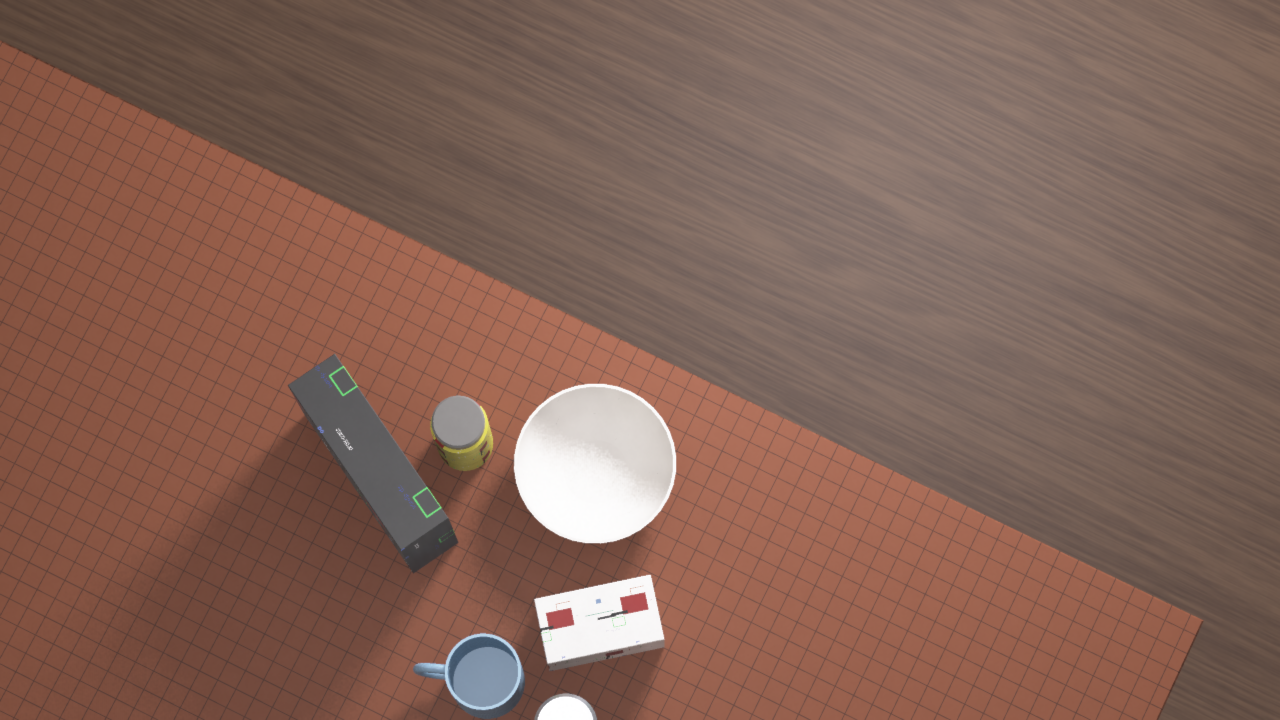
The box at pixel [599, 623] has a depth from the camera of 336 cm.
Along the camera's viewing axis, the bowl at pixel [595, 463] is 346 cm out.
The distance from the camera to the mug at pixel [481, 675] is 341 cm.
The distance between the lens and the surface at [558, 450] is 346 cm.
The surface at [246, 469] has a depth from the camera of 346 cm.
